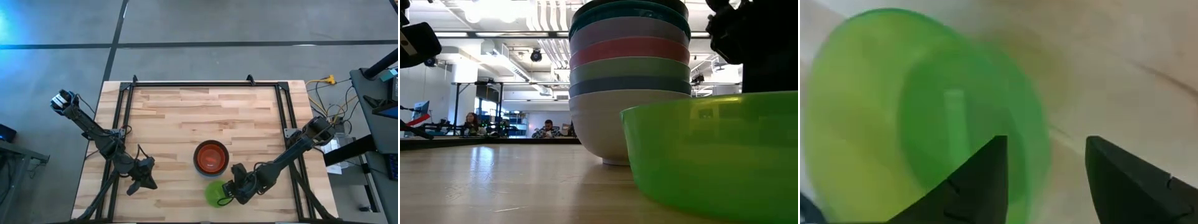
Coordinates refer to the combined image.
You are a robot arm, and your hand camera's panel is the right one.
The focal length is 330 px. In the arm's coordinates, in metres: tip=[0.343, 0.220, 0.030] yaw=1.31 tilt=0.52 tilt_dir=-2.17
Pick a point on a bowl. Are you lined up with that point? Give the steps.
Bowl: pixel (919, 124)
Going straight down, the gripper lands at: (1089, 122)
Offset right in the picture ≈ -0.092 m
Offset up in the picture ≈ -0.013 m
Picture right, in the arm's axes = (cos(yaw), sin(yaw)) = (cos(1.31), sin(1.31)) = (0.258, 0.966)
Picture up, in the arm's axes = (-sin(yaw), cos(yaw)) = (-0.966, 0.258)
Move = offset right × picture right + offset up × picture up = -0.092 × (0.258, 0.966) + (-0.013) × (-0.966, 0.258) = (-0.011, -0.092) m
Goal = tip + move = (0.343, 0.220) + (-0.011, -0.092) = (0.332, 0.128) m
Distance to move = √((-0.011)² + (-0.092)²) = 0.093 m
Lined up (within 0.02 m)? 0.093 ≥ 0.02, so no
